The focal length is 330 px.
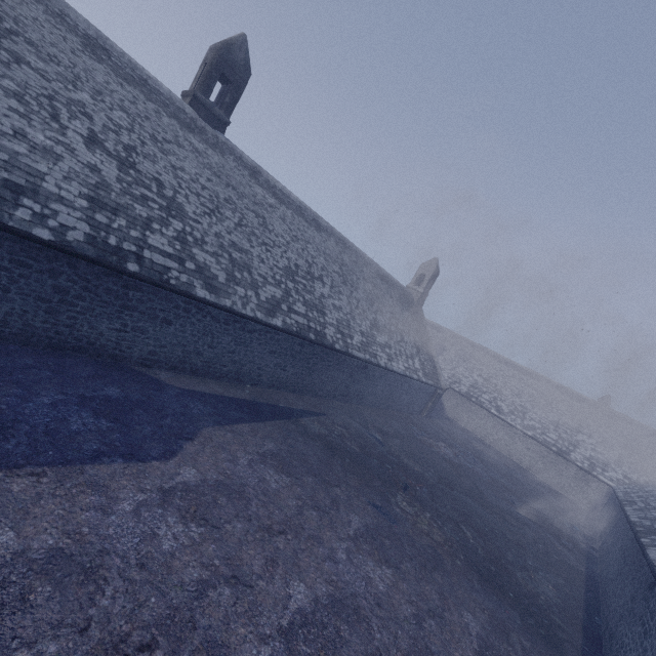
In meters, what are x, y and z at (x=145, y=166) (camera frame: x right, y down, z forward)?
(-6.14, -5.42, 11.02)

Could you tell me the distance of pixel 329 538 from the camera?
782cm

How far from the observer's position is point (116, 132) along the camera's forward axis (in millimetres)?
10578

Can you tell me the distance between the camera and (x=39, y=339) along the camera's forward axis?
8.66 m

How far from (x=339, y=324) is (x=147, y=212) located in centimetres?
1035

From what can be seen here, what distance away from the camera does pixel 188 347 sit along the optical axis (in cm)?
1151

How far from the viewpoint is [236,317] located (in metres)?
12.3

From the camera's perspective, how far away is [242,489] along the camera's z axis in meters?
7.83

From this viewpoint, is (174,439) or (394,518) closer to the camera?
(174,439)

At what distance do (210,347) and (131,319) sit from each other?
9.48 ft

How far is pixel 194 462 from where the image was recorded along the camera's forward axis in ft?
25.6

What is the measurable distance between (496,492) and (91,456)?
19905mm

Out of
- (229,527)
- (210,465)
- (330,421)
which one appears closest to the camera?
(229,527)

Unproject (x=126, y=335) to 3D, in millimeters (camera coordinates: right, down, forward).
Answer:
(-6150, 235, 10016)

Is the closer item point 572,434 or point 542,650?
point 542,650

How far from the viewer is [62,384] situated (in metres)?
7.92

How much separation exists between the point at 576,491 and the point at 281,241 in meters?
32.1

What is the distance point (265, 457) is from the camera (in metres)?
9.62

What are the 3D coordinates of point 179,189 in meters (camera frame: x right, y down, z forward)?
(-5.40, -5.06, 11.96)

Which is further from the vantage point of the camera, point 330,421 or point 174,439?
point 330,421

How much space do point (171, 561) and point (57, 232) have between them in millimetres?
7844

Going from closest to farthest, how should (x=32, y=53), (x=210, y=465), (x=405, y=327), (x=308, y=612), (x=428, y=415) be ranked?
(x=308, y=612)
(x=210, y=465)
(x=32, y=53)
(x=405, y=327)
(x=428, y=415)

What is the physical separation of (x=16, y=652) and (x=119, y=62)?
52.8 feet
